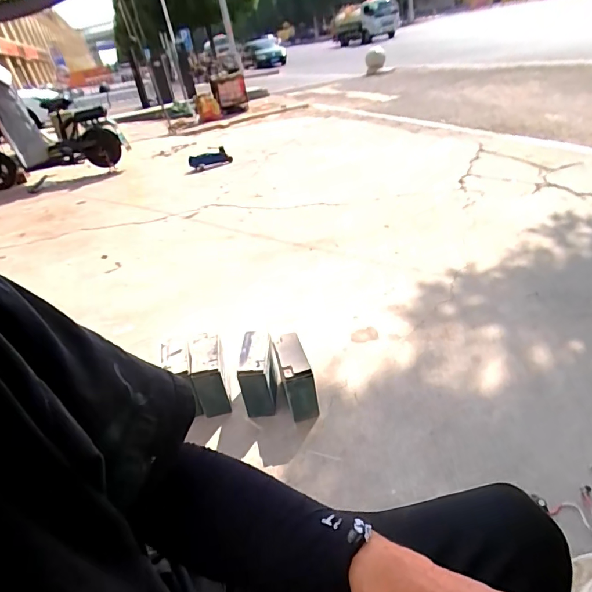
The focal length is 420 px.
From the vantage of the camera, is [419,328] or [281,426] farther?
[419,328]

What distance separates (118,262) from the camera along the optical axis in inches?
79.46

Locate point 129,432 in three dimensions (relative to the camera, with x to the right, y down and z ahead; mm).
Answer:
(-109, 89, 274)

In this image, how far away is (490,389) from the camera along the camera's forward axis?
112.9 cm

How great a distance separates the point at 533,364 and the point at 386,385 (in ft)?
1.36

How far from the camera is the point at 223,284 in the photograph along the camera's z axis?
1854 mm

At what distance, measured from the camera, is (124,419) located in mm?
272

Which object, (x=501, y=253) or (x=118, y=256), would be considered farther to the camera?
(x=118, y=256)

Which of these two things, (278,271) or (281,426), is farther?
(278,271)

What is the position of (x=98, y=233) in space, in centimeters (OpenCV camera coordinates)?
(-109.9, -34.7, 232.9)

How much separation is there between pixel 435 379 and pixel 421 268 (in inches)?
24.09

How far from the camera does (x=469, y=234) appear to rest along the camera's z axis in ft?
6.33

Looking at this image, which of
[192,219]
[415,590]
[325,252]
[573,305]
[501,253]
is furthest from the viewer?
[192,219]

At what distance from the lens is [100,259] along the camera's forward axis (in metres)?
2.09

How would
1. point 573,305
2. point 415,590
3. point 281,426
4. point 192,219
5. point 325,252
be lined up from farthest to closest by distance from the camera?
point 192,219 → point 325,252 → point 573,305 → point 281,426 → point 415,590

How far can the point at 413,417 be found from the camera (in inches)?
43.00

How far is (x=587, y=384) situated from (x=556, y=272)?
592 millimetres

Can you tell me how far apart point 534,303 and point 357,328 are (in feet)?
1.98

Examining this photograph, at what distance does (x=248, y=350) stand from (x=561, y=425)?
0.78m

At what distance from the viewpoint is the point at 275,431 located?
1106 millimetres

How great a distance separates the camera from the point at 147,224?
233.2cm

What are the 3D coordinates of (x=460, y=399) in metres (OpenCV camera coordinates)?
(0.427, 0.269, 1.088)

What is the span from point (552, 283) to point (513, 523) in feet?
4.18
